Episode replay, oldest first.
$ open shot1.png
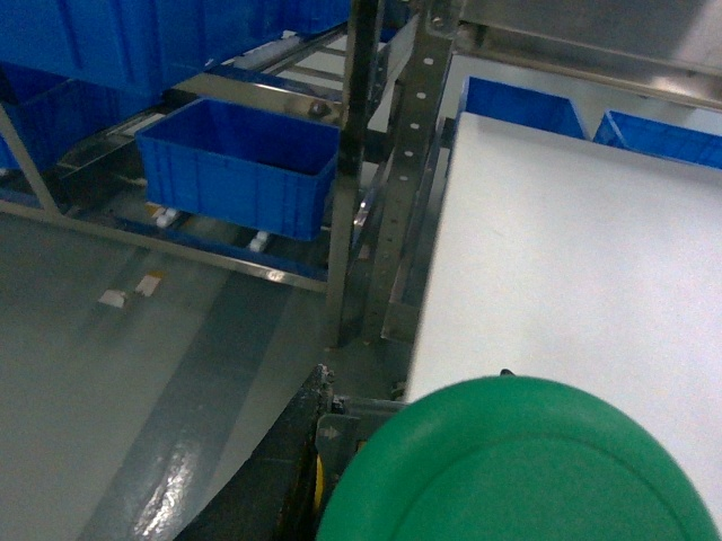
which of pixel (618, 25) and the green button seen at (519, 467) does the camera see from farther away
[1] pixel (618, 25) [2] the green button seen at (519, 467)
[1] pixel (618, 25)
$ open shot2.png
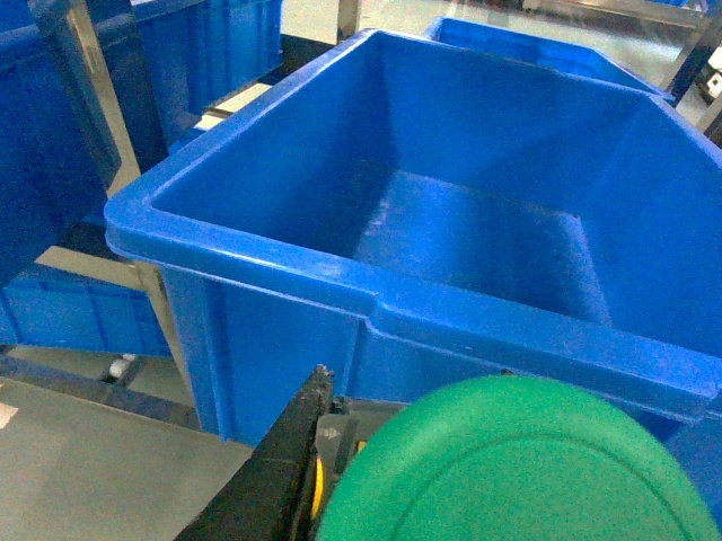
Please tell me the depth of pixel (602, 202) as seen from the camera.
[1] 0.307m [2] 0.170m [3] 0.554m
[3] 0.554m
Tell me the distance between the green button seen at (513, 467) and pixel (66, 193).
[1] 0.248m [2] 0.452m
[2] 0.452m
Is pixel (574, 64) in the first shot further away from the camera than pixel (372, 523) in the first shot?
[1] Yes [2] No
[1] Yes
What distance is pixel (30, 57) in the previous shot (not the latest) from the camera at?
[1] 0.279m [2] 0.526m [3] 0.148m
[2] 0.526m
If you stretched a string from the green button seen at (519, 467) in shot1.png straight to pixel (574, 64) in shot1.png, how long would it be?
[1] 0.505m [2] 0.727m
[1] 0.505m
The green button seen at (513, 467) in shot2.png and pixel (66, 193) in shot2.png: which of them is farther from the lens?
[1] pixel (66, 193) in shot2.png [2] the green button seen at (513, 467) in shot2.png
[1] pixel (66, 193) in shot2.png
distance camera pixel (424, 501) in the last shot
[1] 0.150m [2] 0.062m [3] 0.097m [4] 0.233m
[2] 0.062m
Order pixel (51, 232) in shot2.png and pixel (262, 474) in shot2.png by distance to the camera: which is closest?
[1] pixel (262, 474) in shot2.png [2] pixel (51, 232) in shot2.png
[1] pixel (262, 474) in shot2.png
